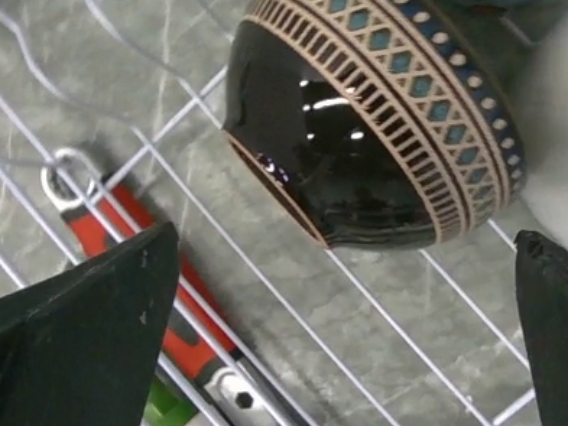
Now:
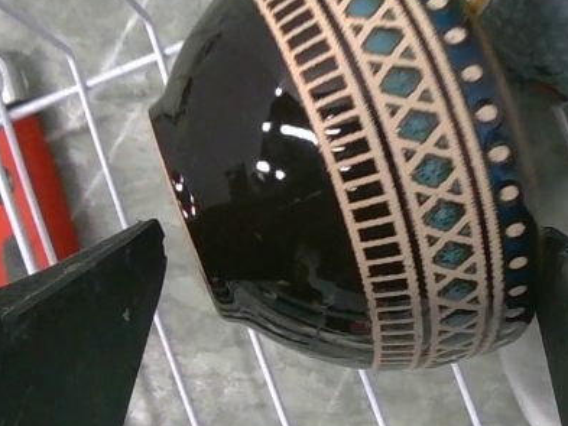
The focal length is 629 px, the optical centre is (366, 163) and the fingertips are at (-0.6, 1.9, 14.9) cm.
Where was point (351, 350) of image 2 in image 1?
[420, 232]
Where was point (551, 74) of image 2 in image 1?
out of view
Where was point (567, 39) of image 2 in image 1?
out of view
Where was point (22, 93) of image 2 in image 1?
[103, 170]
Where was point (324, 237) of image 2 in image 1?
[371, 159]
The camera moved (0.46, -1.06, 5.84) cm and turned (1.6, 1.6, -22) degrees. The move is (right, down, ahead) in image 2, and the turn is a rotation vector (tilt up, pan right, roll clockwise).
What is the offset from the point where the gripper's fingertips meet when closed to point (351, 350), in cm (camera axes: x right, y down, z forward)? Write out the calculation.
In image 1: (420, 232)
Lens distortion: small
Without the rotation = (420, 232) rotated by (-1.6, -1.6, 22) degrees = (370, 261)
Parallax in y = 261 - 350 = -89 px
Pixels from centre = 261 - 163 = 98 px
Depth = (focal length * move down - pixels from centre * move ahead) / parallax = (629 * (-1.06) - 98 * 5.84) / (-89) = (-666.74 - 572.32) / (-89) = -1239.06 / (-89) = 13.9 cm
Right of the camera = (x - centre x) * depth / focal length = (351 - 366) * 13.9 / 629 = -0.3 cm
Down from the camera = (y - centre y) * depth / focal length = (350 - 163) * 13.9 / 629 = 4.1 cm
Offset = (right, down, depth) - fingertips = (-0.3, 4.1, 13.9) - (-0.6, 1.9, 14.9) = (0.3, 2.2, -1.0) cm
Between the fingers? yes
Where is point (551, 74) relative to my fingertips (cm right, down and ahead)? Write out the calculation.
In image 1: out of view, so can't triangulate
Depth by eye: about 16.2 cm
Right of the camera = (x - centre x) * depth / focal length = (551 - 366) * 16.2 / 629 = 4.8 cm
Down from the camera = (y - centre y) * depth / focal length = (74 - 163) * 16.2 / 629 = -2.3 cm
Offset = (right, down, depth) - fingertips = (4.8, -2.3, 16.2) - (-0.6, 1.9, 14.9) = (5.4, -4.2, 1.3) cm
Between the fingers? no
